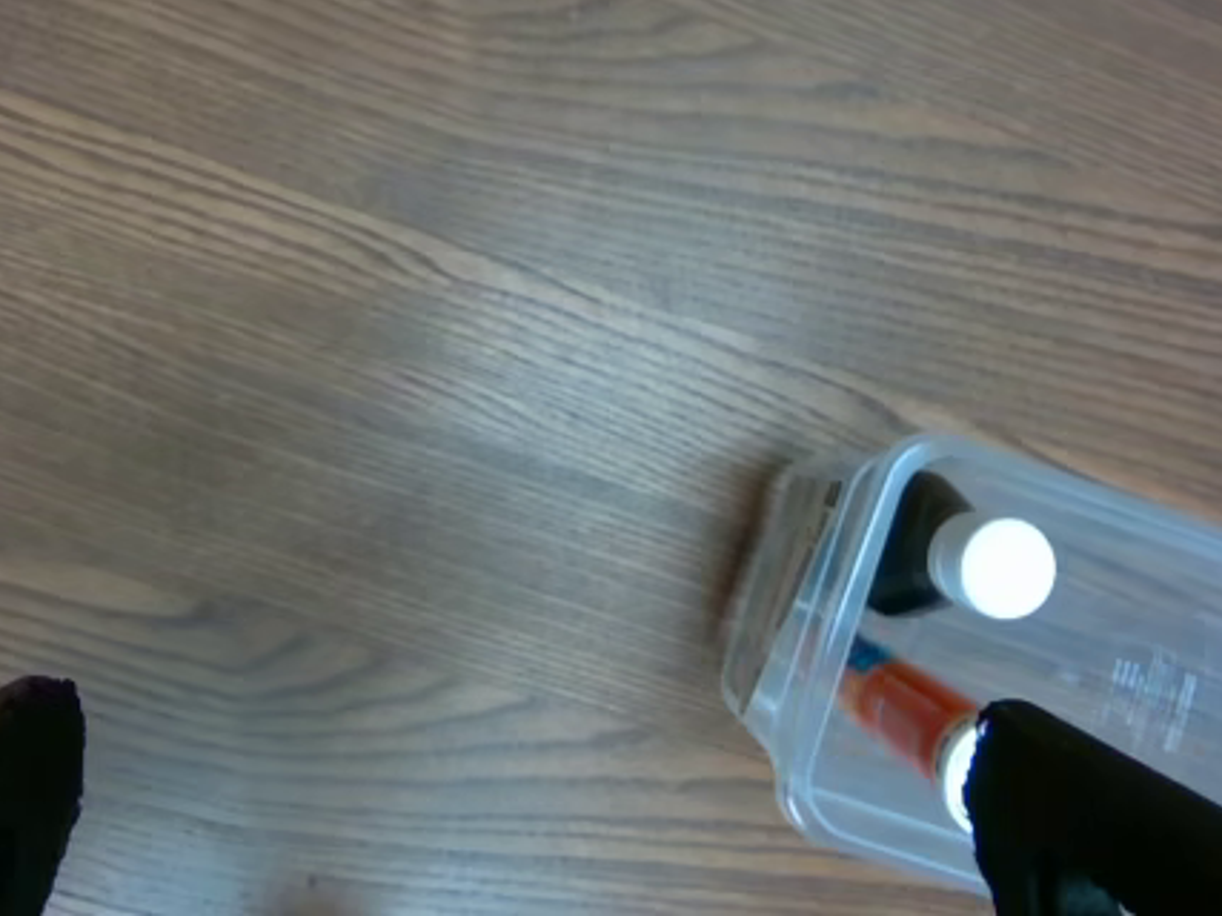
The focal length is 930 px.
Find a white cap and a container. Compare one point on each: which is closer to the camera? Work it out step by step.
White cap: pixel (991, 559), depth ≈ 27.0 cm
Container: pixel (1209, 645), depth ≈ 40.3 cm
Comparison: 27.0 < 40.3
Closer: white cap
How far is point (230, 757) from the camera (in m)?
0.354
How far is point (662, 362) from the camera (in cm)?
37.6
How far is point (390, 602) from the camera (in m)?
0.362
